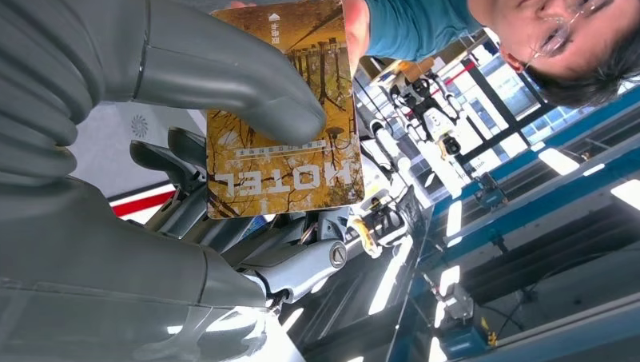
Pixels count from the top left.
Along the camera's viewing axis, point [428, 117] is 13.3 feet out.
The range from the camera to point [411, 69] is 8.1 feet.
The camera sees point [564, 344] at a depth of 6.0 feet.
